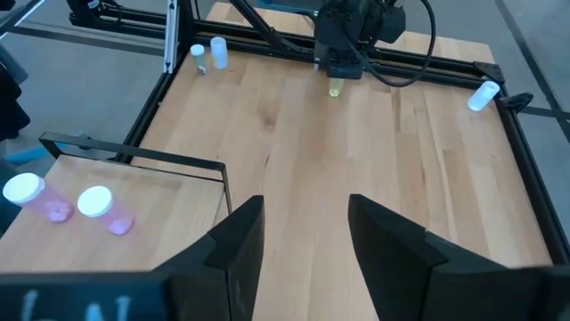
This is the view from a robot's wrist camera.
The lateral offset of the round cap near 24,186 from the gripper fingertips is 9.4 inches to the left.
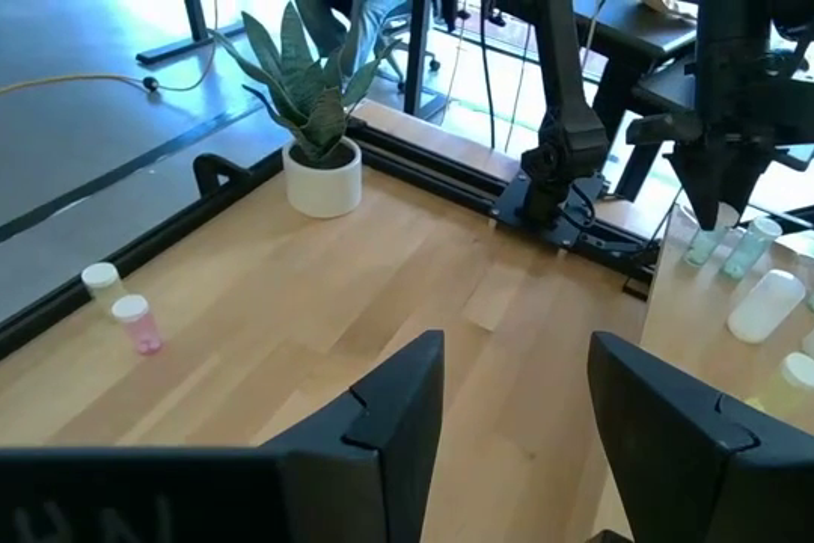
The lateral offset of the pale yellow bottle near 801,377 from the gripper fingertips is 8.1 inches to the right.
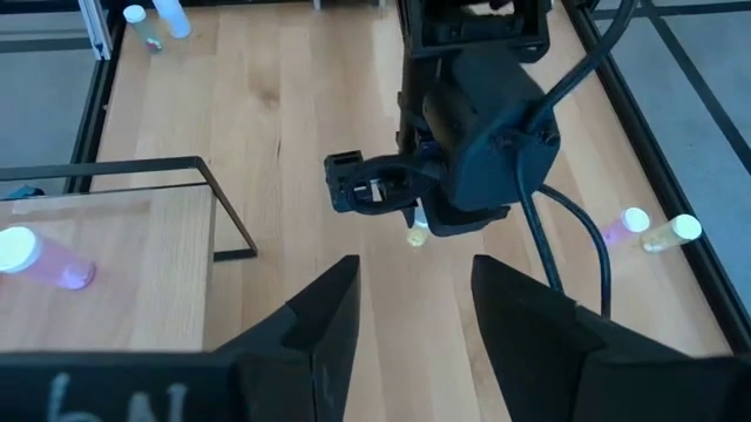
The lateral offset of the small bottle near 35,257 from the gripper fingertips is 8.4 inches to the left.
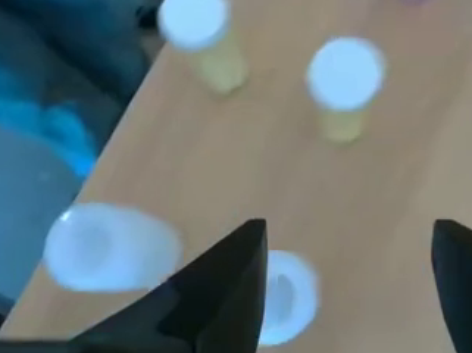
The lateral offset of the pale yellow bottle near 194,6 from the gripper fingertips is 2.0 inches to the left.
